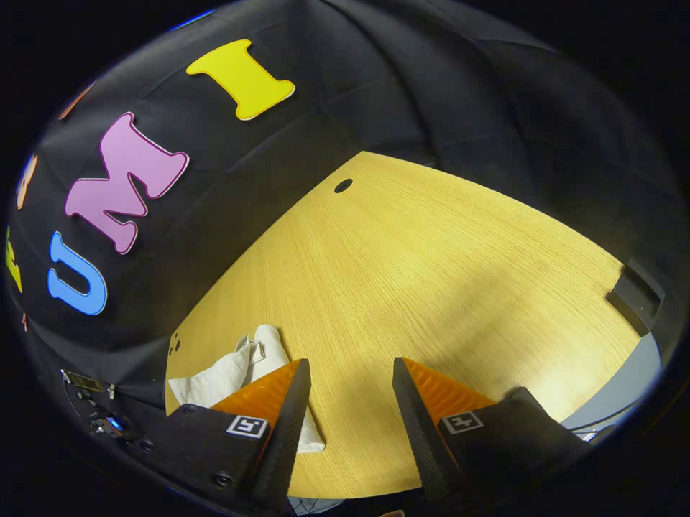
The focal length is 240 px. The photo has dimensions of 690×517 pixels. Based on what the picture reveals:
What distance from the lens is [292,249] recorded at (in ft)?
1.693

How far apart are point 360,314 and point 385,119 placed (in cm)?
59.3

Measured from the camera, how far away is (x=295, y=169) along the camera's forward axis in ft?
1.937

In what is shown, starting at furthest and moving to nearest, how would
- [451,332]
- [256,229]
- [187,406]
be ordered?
1. [256,229]
2. [451,332]
3. [187,406]

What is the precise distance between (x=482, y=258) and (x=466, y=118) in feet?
1.532

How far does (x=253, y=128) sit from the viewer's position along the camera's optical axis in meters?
0.449

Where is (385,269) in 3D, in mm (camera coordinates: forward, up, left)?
(308, -17, -55)

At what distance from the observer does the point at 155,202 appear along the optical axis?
1.402 ft

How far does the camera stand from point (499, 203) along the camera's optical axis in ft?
0.819

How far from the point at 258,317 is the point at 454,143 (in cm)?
69.5

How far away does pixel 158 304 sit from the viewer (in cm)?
61.8

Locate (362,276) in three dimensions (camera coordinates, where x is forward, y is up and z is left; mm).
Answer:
(327, -29, -25)

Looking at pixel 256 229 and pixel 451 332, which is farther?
pixel 256 229

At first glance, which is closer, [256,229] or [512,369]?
[512,369]

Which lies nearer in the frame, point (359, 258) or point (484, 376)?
point (484, 376)

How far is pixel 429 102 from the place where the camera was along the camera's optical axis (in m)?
0.432

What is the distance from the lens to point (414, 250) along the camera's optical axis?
29.6cm

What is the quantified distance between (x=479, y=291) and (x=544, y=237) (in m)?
0.110

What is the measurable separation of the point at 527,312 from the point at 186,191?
0.701m

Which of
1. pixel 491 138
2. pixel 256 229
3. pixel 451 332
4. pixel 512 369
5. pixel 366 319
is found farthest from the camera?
pixel 256 229

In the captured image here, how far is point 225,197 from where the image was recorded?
0.543 meters

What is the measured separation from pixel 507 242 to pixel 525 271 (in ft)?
0.159

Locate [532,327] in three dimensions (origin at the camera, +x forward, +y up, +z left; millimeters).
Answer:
(148, -70, -169)
